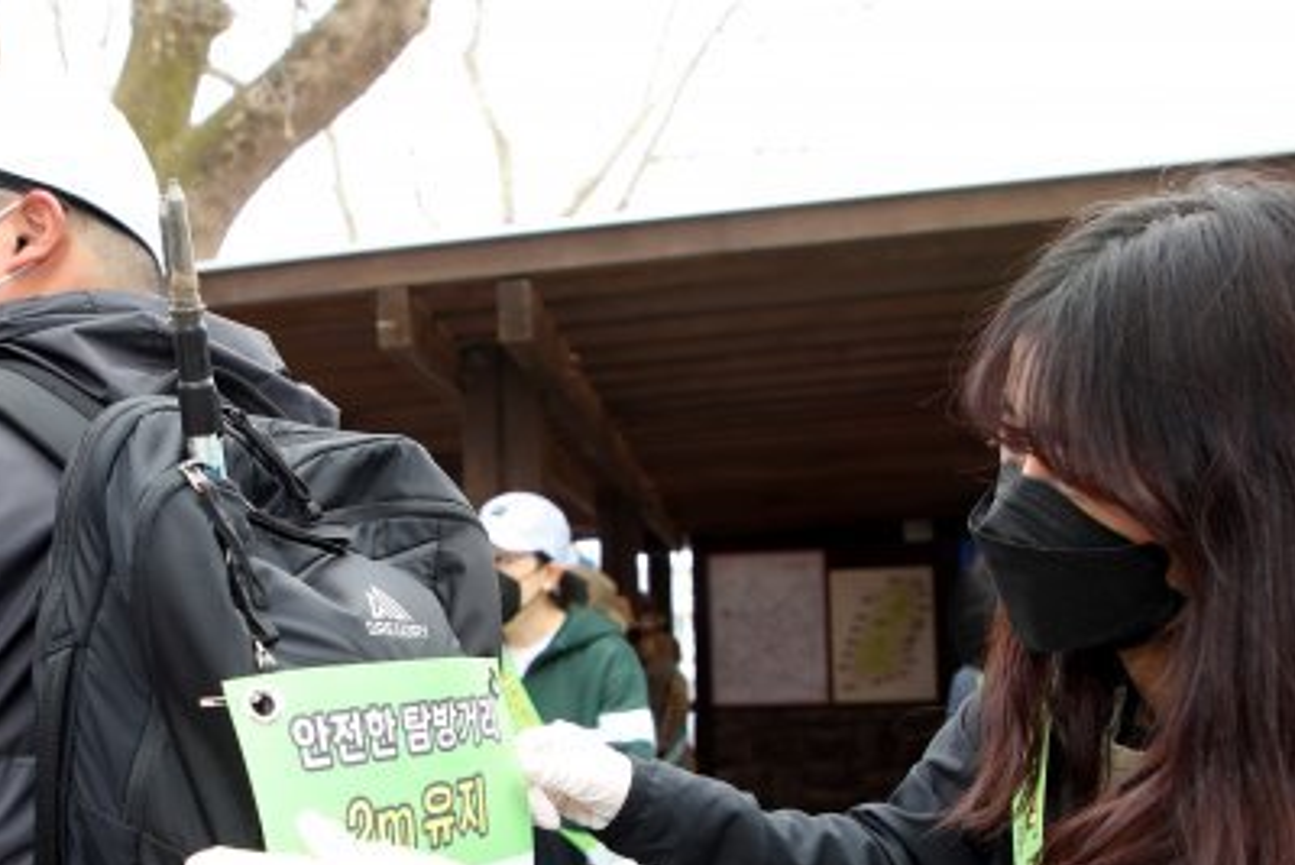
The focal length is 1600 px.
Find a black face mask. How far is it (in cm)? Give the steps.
Location: (1069, 571)
Opposite edges: (979, 503), (1154, 633)
Apparent size = sqrt((1154 - 979)**2 + (633 - 503)**2) = 218 px
True size ~ 13.9 cm
Depth = focal length * true size / apparent size = 1600 * 13.9 / 218 = 102.0 cm
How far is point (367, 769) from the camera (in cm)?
86.6
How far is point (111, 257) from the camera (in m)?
1.087
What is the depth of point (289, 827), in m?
0.816
